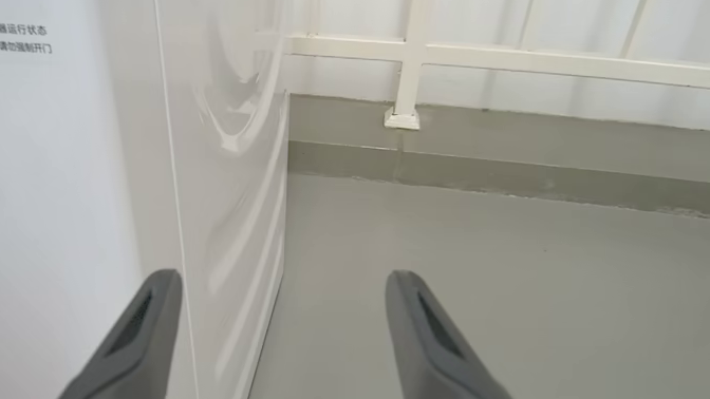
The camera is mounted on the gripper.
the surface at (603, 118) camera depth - 120.1 cm
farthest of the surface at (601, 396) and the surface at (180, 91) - the surface at (601, 396)
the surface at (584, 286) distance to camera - 81.2 cm
